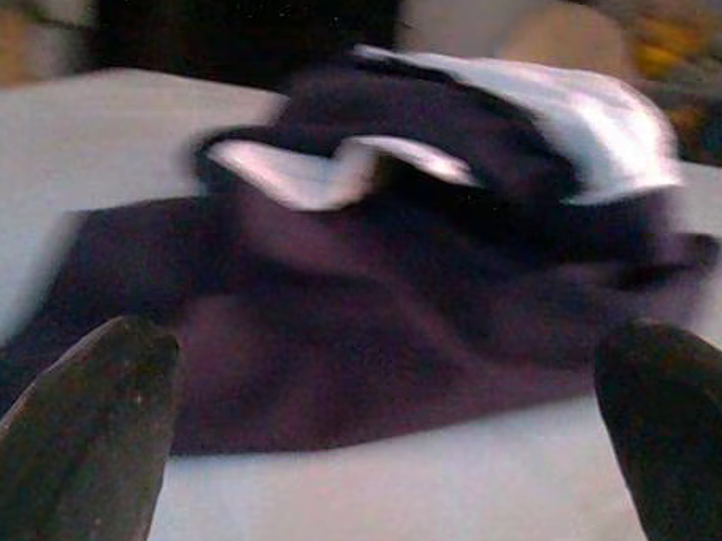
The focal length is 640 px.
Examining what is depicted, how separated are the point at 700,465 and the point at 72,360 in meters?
0.08

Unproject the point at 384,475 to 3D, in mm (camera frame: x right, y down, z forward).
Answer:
(8, 67, 209)

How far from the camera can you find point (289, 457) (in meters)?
0.21

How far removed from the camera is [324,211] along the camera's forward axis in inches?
11.46

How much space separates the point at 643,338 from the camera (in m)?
0.09

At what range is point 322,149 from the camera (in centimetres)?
31.1

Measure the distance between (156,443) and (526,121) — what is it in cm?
27.9

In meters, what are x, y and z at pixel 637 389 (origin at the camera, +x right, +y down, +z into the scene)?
(0.038, 0.016, 0.090)

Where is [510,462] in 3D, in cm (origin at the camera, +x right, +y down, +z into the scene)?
(5.1, 6.6, 22.2)

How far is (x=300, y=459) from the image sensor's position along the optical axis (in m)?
0.21

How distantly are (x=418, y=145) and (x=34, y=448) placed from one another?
10.27 inches

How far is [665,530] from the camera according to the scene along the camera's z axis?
8.3 centimetres

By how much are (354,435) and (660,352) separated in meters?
0.15

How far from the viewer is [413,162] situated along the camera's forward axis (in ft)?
1.01

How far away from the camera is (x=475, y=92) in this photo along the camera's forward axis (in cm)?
34.4

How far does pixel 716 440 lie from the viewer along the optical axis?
73 millimetres

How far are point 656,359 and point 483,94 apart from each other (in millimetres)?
274
